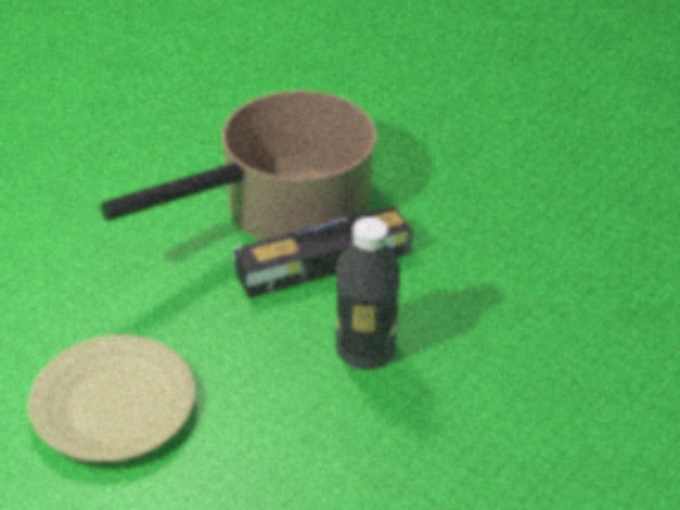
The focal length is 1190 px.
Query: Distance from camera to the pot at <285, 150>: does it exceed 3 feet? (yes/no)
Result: yes
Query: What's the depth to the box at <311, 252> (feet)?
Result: 4.1 feet
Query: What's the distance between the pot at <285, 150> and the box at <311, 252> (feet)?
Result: 0.7 feet
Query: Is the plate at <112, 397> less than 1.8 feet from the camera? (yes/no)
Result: no
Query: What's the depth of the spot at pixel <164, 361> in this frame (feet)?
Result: 3.8 feet
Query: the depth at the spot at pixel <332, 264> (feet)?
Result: 4.2 feet
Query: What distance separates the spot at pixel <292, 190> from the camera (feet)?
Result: 4.1 feet
